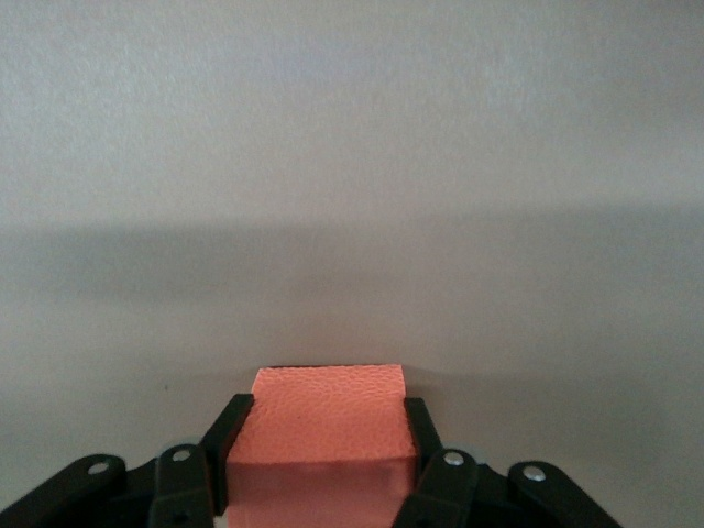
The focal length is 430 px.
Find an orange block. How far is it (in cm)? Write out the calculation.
Location: (321, 457)
Endpoints: (233, 446), (413, 446)
Apparent span = 413 − 233 = 180 px
True span ≈ 5.3 cm
Distance from the camera = focal length × true span ÷ apparent span = 430 × 5.3 ÷ 180 = 12.7 cm
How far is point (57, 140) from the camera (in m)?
0.159
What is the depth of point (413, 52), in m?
0.146
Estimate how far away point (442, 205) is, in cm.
15.8
